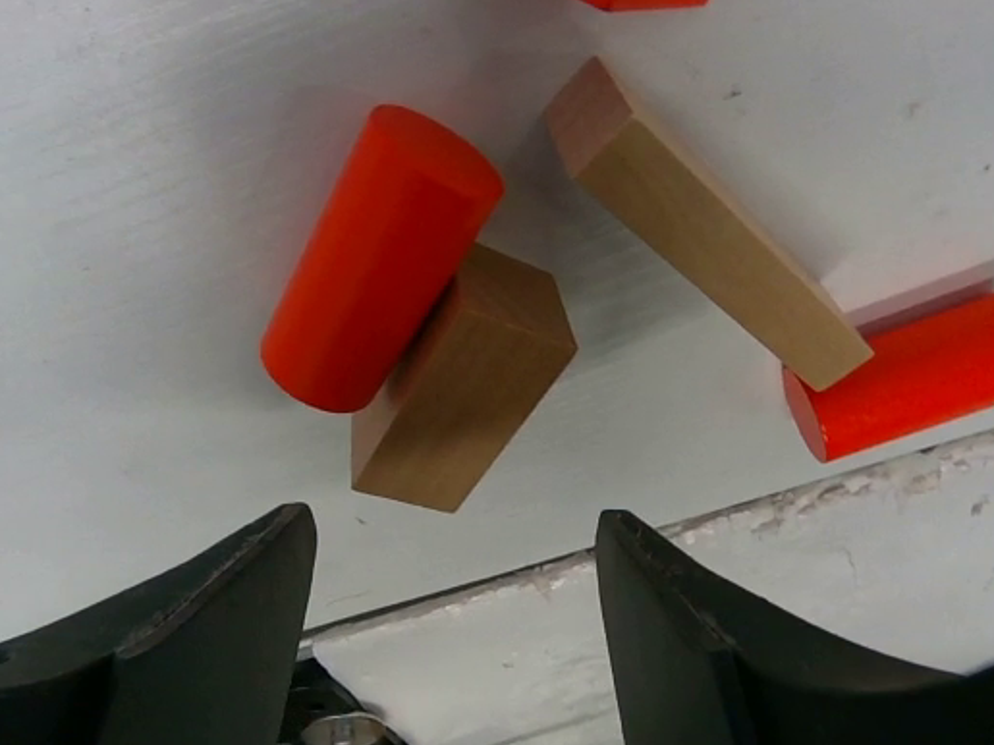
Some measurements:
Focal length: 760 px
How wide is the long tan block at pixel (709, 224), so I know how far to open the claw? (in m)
0.014m
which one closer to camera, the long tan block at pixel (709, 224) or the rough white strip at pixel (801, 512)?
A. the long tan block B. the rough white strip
A.
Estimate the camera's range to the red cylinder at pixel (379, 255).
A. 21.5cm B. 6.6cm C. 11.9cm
C.
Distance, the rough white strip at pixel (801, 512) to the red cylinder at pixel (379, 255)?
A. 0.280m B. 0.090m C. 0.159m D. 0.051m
C.
